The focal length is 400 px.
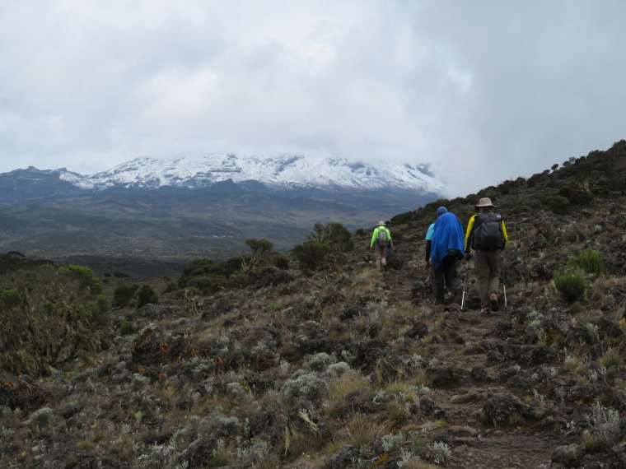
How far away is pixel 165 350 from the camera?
851 centimetres

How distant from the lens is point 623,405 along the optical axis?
3.26 metres

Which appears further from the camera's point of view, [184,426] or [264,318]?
[264,318]

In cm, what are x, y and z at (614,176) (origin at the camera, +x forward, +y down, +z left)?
(3231, -465, -2420)

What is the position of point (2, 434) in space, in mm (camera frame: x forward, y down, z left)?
(5844, 2895, 4507)

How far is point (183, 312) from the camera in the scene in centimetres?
1705

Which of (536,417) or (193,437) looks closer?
(536,417)

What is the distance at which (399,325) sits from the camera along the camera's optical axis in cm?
739

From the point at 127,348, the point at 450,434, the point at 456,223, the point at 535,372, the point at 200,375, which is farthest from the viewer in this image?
the point at 127,348

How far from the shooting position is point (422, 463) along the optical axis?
119 inches

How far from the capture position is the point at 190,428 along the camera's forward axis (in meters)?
4.99

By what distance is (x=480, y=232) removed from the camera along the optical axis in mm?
7766

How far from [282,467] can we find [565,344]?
3.74m

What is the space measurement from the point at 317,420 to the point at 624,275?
20.8 feet

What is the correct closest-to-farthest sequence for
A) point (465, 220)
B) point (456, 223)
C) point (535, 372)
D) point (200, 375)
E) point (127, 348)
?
point (535, 372)
point (200, 375)
point (456, 223)
point (127, 348)
point (465, 220)

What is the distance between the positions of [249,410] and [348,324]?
3233mm

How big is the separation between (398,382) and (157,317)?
15.1 metres

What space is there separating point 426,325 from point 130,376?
5.59m

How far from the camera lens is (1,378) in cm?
752

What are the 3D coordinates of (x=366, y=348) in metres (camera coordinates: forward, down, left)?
(6.16, 1.74, -0.82)

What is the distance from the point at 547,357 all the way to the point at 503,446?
1975mm

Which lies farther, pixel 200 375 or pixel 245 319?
pixel 245 319

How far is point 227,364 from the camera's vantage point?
24.3ft
